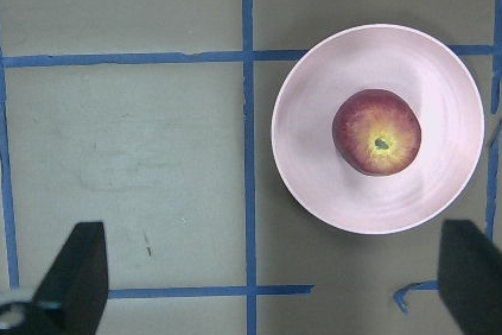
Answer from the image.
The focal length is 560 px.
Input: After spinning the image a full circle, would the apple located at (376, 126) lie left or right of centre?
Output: Right.
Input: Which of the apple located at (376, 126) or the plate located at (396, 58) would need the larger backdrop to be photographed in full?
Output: The plate.
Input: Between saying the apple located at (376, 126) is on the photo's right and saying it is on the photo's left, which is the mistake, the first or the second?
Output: The second.
